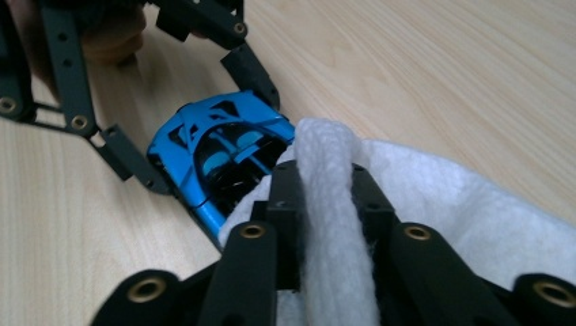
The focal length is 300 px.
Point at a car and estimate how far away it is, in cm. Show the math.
Pixel: (216, 148)
Endpoints: (178, 194), (259, 98)
Size in the image = √((259 - 178)² + (194 - 98)²) = 126 px
True size ≈ 6.6 cm
Depth = focal length · true size / size in the image = 300 · 6.6 / 126 = 15.7 cm
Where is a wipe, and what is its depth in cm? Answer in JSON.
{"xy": [332, 224], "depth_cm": 7.8}
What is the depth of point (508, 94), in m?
0.190
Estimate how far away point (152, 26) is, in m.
0.234
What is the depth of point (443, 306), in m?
0.048
